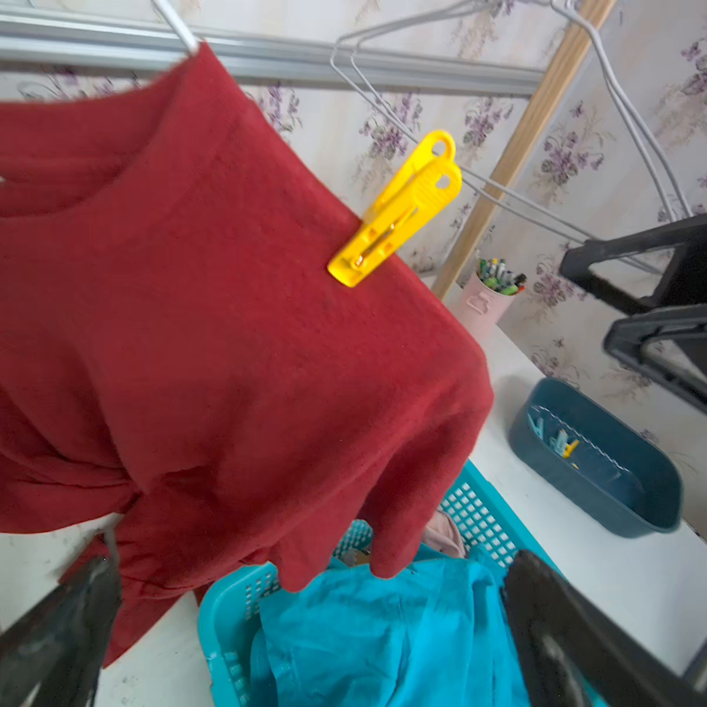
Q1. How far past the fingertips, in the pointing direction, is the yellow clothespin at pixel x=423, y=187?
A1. The axial distance from the jaws to the yellow clothespin at pixel x=423, y=187 is 6.3 cm.

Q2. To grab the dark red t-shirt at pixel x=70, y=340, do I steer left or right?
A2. Aligning the TCP with the dark red t-shirt at pixel x=70, y=340 requires a shift to the left.

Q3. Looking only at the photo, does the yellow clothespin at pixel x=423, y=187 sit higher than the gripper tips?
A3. Yes.

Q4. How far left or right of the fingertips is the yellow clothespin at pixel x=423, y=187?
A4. The off-center distance of the yellow clothespin at pixel x=423, y=187 from the gripper centerline is 3.3 cm to the right.

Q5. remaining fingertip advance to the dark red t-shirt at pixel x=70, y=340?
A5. Along where the gripper points, the separation between its tips and the dark red t-shirt at pixel x=70, y=340 is 13.2 cm.

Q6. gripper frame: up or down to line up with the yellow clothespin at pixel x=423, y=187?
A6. In the gripper's frame, pointing straight at the yellow clothespin at pixel x=423, y=187 requires the gripper to move up.

